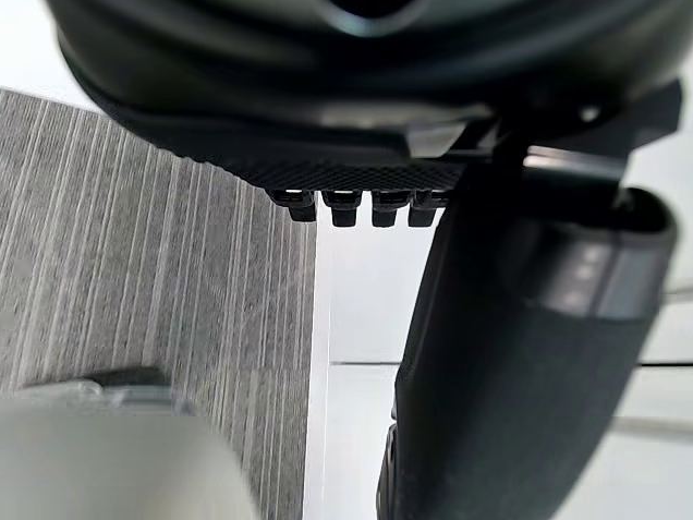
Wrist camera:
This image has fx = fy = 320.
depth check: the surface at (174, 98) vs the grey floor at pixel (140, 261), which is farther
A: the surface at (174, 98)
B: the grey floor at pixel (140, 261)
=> B
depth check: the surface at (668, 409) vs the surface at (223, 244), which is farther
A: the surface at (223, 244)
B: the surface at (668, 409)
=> A
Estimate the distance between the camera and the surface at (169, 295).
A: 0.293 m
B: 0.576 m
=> B
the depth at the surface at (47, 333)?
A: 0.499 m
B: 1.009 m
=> A
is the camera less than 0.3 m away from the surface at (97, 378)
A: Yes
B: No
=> B
